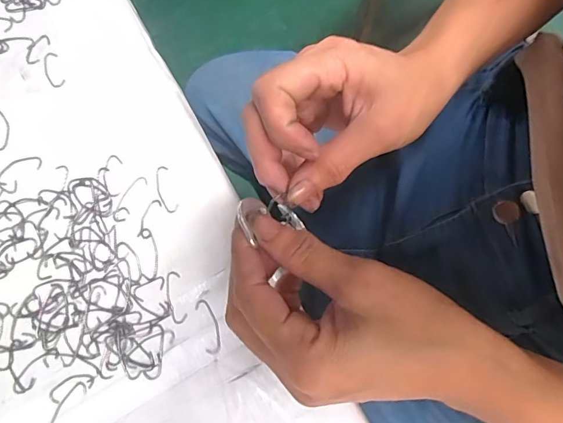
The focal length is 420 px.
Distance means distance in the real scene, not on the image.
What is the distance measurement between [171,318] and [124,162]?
0.440 ft

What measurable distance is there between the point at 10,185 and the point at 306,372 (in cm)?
30.8

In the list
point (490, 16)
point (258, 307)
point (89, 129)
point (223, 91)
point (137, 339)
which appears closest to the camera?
point (258, 307)

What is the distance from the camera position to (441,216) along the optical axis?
32.5 centimetres

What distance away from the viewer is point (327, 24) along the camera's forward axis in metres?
1.37

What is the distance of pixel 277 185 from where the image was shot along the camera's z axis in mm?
209

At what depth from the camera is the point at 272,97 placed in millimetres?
189

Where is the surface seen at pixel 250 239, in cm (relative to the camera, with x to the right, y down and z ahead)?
(-1.4, 1.3, 19.2)

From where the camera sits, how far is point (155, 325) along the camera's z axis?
0.32 m

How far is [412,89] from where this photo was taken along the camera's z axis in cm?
21.1

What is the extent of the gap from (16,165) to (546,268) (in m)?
0.41

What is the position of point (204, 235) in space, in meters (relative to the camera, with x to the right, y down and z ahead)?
(-0.062, 0.019, 0.334)

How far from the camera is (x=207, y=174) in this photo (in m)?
0.35

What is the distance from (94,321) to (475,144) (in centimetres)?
32.3

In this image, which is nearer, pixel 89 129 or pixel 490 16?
pixel 490 16

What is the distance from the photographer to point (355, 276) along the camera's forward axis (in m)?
0.17

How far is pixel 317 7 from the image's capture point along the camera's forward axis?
4.394 feet

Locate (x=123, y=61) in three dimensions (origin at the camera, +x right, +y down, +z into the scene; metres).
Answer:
(-0.140, -0.133, 0.371)

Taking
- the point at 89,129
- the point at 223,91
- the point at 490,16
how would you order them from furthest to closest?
the point at 223,91, the point at 89,129, the point at 490,16

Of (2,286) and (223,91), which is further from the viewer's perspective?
(223,91)

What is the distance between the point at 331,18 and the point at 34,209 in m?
1.26

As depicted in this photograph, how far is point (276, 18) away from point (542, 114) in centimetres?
117.9
